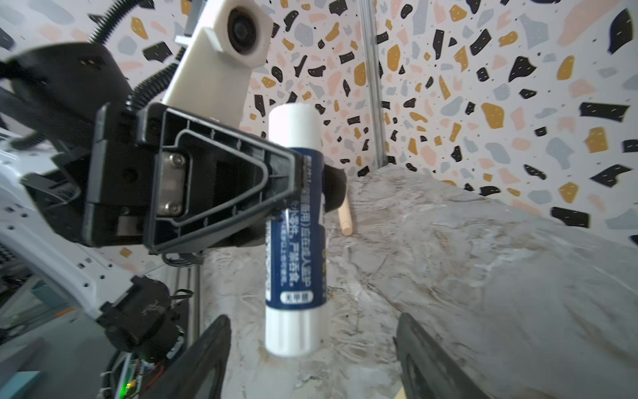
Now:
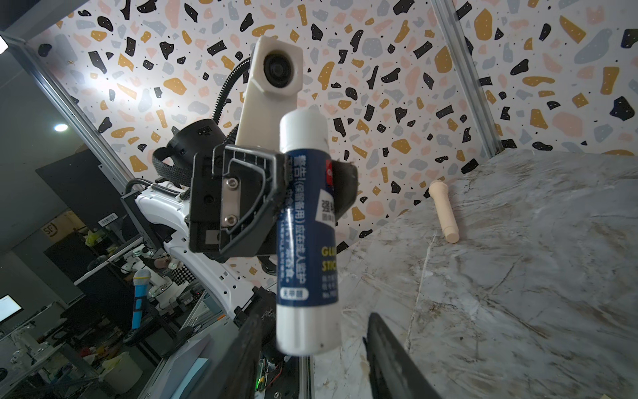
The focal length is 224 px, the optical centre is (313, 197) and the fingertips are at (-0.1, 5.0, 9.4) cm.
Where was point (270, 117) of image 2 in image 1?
[219, 83]
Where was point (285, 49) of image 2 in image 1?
[254, 10]
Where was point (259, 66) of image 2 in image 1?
[222, 18]
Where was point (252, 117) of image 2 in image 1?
[196, 75]
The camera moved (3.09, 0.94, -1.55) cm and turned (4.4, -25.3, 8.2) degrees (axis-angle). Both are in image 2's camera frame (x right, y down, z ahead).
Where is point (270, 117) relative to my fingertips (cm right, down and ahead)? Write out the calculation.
Match in image 1: (219, 83)
Lens distortion: small
Without the rotation = (219, 83) rotated by (-4.4, 25.3, -8.2) degrees = (312, 119)
Disparity in x = 312 − 270 = 42 px
Pixels from centre = 312 − 313 = -1 px
Depth = (focal length × move right − pixels from centre × move ahead) / disparity = (224 × 3.09 − (-1) × (-1.55)) / 42 = (692.16 − 1.55) / 42 = 690.61 / 42 = 16.4 cm
Right of the camera ≈ -3.2 cm
Down from the camera ≈ -5.5 cm
From the fingertips = (right, down, depth) − fingertips = (-3.2, -5.5, 16.4) − (-0.1, 5.0, 9.4) = (-3.1, -10.5, 7.0) cm
Between the fingers? no
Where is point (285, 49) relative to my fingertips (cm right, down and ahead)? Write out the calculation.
Match in image 1: (254, 10)
Lens distortion: small
Without the rotation = (254, 10) rotated by (-4.4, 25.3, -8.2) degrees = (332, 46)
Disparity in x = 332 − 285 = 47 px
Pixels from centre = 332 − 313 = 19 px
Depth = (focal length × move right − pixels from centre × move ahead) / disparity = (224 × 3.09 − 19 × (-1.55)) / 47 = (692.16 − (-29.45)) / 47 = 721.61 / 47 = 15.4 cm
Right of the camera ≈ -2.0 cm
Down from the camera ≈ -9.6 cm
From the fingertips = (right, down, depth) − fingertips = (-2.0, -9.6, 15.4) − (-0.1, 5.0, 9.4) = (-1.9, -14.6, 6.0) cm
Between the fingers? no
